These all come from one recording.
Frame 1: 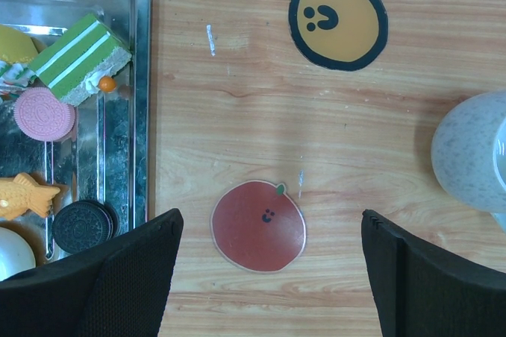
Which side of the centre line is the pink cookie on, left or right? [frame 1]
left
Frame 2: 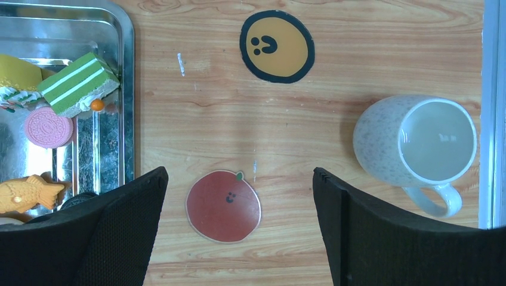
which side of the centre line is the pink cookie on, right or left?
left
